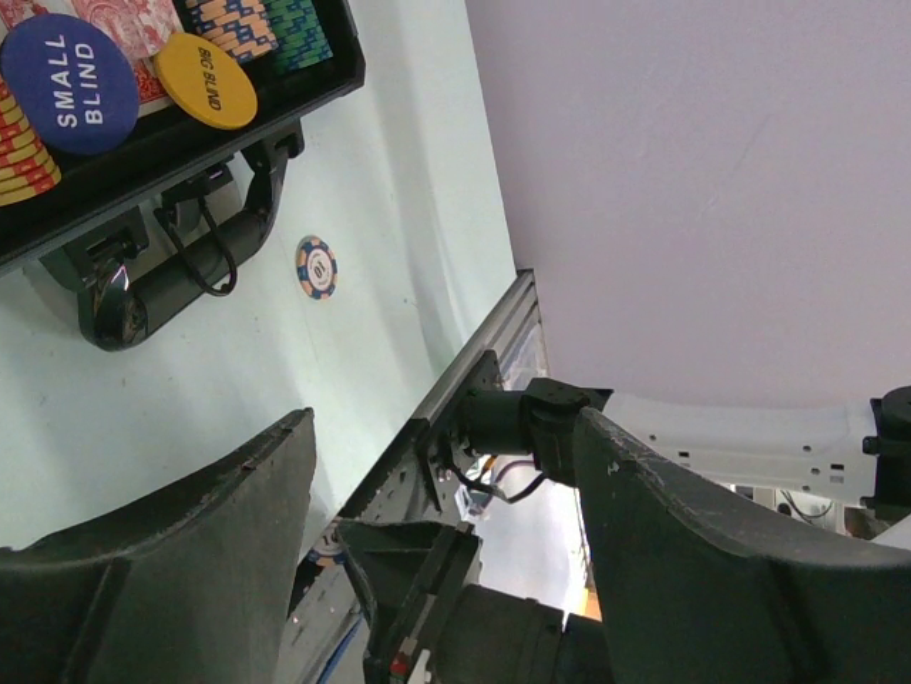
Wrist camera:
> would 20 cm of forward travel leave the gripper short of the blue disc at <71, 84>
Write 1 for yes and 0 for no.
0
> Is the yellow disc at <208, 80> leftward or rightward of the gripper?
Left
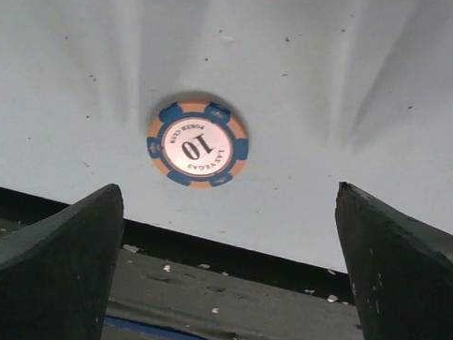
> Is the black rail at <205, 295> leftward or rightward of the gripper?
Left
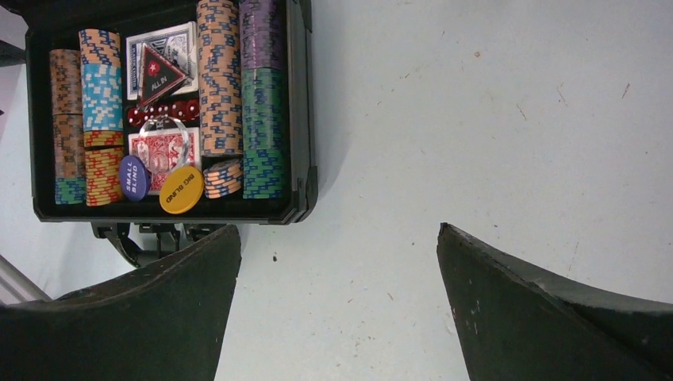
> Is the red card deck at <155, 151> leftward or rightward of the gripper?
Left
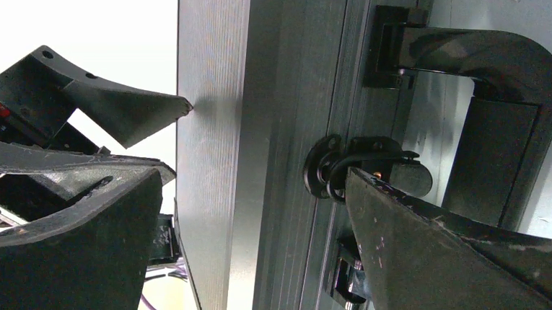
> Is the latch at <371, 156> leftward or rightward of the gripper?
Right
